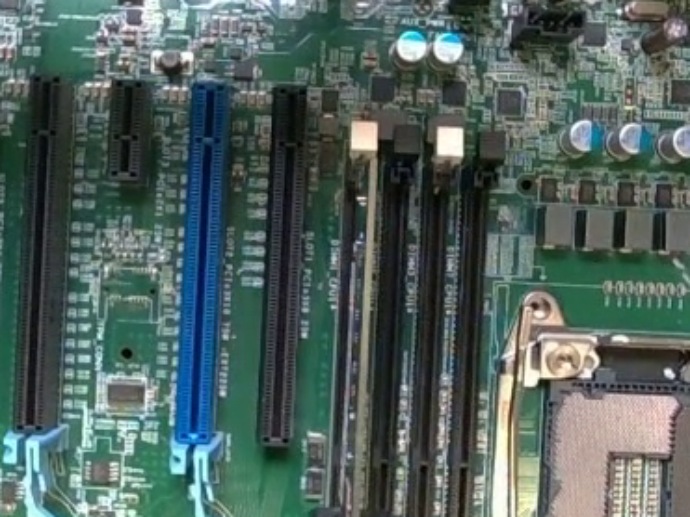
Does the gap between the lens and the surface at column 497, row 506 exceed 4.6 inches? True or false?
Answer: True
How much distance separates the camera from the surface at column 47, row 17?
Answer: ~7.4 inches
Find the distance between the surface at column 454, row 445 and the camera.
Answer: ~7.6 inches
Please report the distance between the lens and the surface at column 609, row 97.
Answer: ~7.8 inches
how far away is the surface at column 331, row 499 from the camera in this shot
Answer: ~7.6 inches
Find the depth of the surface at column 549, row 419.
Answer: ~7.7 inches
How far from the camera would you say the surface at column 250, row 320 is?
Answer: ~7.5 inches
